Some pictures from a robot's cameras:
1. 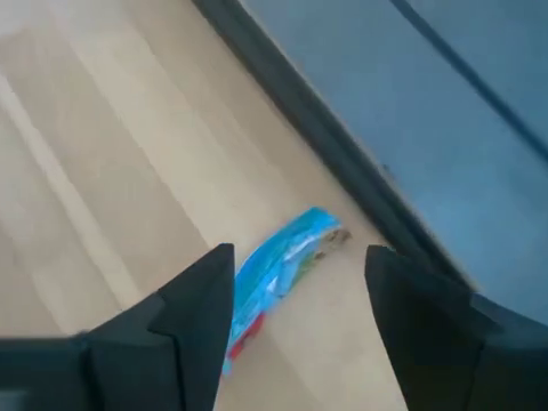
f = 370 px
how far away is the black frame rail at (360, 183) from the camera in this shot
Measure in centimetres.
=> Looks like 25.1 cm.
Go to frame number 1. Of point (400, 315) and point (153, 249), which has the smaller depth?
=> It's point (400, 315).
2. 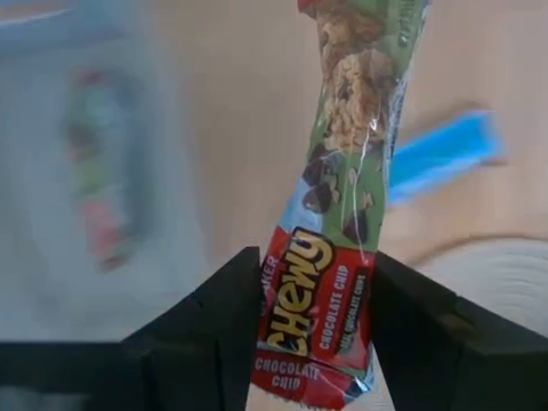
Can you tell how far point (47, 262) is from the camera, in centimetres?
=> About 25.3 cm.
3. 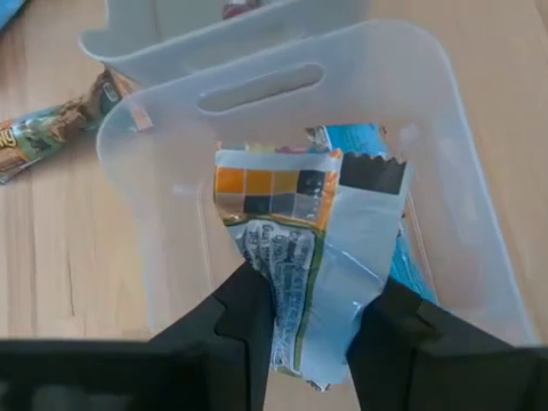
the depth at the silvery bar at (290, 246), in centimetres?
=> 7.6 cm or so.
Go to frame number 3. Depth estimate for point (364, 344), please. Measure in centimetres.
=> Maybe 7.9 cm.
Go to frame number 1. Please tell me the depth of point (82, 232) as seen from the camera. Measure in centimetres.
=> Somewhere near 21.2 cm.
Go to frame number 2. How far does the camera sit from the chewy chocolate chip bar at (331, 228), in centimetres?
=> The chewy chocolate chip bar at (331, 228) sits about 8.8 cm away.
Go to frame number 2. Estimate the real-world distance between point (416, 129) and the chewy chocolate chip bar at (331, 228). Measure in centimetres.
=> Around 17.1 cm.
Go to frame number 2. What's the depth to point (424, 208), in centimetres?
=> The camera is 24.5 cm from point (424, 208).
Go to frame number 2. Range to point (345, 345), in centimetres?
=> Point (345, 345) sits about 8.3 cm away.
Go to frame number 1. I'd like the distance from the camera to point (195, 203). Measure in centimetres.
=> About 23.0 cm from the camera.
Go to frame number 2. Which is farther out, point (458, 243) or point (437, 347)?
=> Point (458, 243) sits farther back.
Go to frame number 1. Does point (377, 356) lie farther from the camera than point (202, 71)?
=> nope
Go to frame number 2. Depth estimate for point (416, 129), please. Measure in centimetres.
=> It's roughly 23.2 cm from the lens.
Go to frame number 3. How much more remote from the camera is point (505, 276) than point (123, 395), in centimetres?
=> That's about 14.3 cm.
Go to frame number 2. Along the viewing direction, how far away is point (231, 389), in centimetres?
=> I'd say 7.0 cm.
